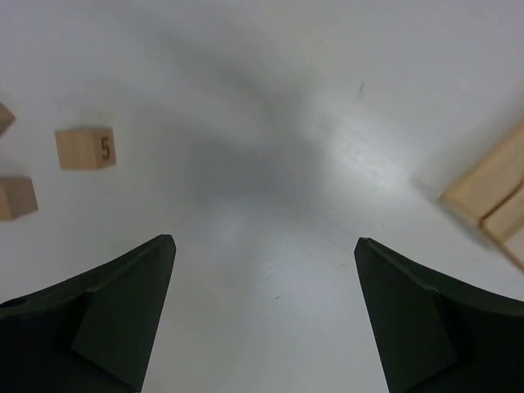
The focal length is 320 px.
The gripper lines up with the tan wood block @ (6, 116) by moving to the left.
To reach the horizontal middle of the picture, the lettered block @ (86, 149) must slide right.
